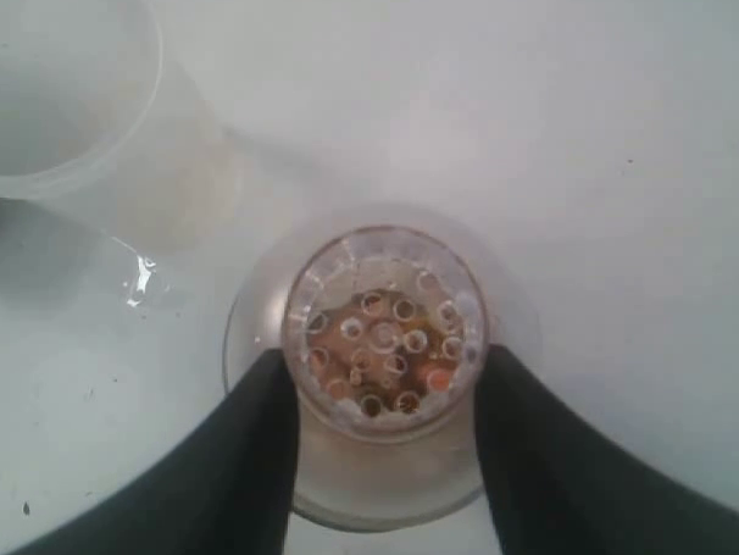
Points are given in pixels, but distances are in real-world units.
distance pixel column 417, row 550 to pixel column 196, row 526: 27.6cm
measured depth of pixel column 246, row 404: 9.6cm
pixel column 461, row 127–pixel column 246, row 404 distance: 29.8cm
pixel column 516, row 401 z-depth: 9.4cm
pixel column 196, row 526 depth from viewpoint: 6.6cm
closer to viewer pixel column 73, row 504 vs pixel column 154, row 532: pixel column 154, row 532
